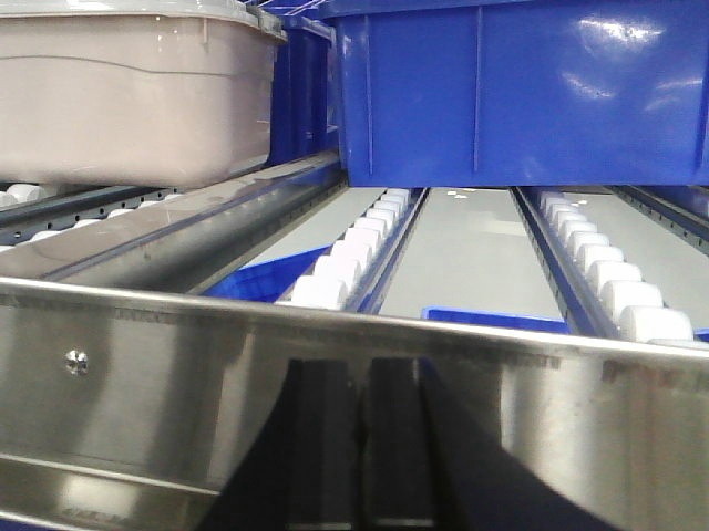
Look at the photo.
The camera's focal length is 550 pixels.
Q1. Estimate the camera's range to the surface at (517, 436). (in centimetres) A rough figure will do. Spell it out.
A1. Fourteen centimetres

Q2. Can you measure the large blue bin located at (521, 90) to the shelf rail located at (167, 387) (centimetres)? A rough figure will do. Spell it out.
A2. Forty-one centimetres

Q3. From where the camera stands, is the large blue bin located at (521, 90) or the shelf rail located at (167, 387) closer?
A3. The shelf rail

Q4. Compute the depth of the surface at (117, 386) in camera coordinates. (in centimetres) A rough figure will do. Spell it out.
A4. Fifteen centimetres

Q5. Compute the depth of the surface at (356, 501) in camera coordinates. (in centimetres) A rough figure will do. Spell it out.
A5. Seven centimetres

Q6. How far is the surface at (70, 386) from where the picture was taken (centimetres)? A rough figure will do. Spell it out.
A6. Sixteen centimetres

